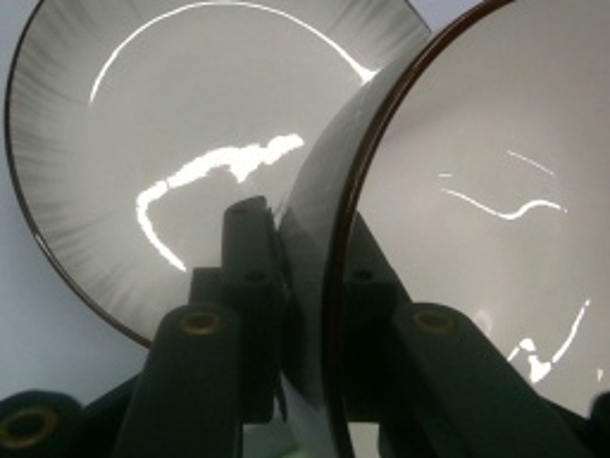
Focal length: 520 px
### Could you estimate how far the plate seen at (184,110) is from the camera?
20.1cm

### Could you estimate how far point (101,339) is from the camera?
18.2cm

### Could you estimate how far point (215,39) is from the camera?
20.8cm

